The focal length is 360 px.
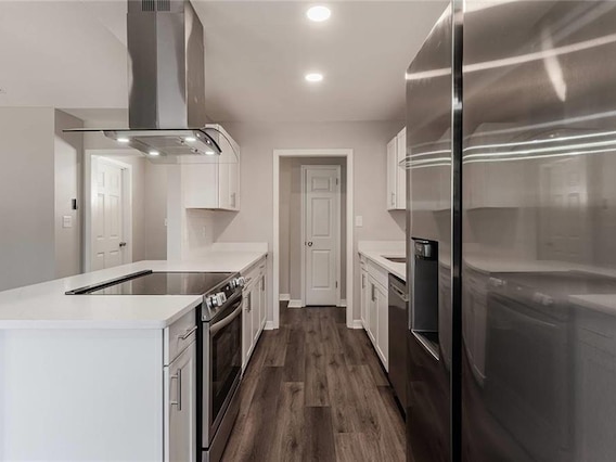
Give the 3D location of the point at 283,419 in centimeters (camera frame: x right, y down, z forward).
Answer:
(-16, 122, 235)

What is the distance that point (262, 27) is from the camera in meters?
2.22

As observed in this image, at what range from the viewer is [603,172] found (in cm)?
48

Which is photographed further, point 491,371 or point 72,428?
point 72,428

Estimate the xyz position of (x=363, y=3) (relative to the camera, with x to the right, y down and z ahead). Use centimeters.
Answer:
(31, -126, 200)

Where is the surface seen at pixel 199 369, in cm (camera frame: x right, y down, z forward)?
(-49, 63, 164)

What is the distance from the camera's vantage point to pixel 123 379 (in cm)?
126

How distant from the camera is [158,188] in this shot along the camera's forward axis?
609 cm

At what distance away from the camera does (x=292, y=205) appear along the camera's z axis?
567 centimetres

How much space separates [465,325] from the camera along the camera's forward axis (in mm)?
915

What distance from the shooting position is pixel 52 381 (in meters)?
1.25

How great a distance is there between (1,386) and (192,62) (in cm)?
174

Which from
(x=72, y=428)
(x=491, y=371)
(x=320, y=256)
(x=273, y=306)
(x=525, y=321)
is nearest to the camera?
(x=525, y=321)

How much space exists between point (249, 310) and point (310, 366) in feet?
2.45

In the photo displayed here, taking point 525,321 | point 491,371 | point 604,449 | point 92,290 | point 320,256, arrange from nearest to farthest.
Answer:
1. point 604,449
2. point 525,321
3. point 491,371
4. point 92,290
5. point 320,256

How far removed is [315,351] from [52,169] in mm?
3315

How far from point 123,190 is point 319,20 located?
4300 millimetres

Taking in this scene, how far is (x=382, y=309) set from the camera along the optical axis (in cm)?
296

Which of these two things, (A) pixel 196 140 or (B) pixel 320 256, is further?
(B) pixel 320 256

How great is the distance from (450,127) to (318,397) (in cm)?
224

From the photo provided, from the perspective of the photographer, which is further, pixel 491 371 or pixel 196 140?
pixel 196 140

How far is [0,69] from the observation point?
306cm

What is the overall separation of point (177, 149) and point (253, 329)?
1.81m
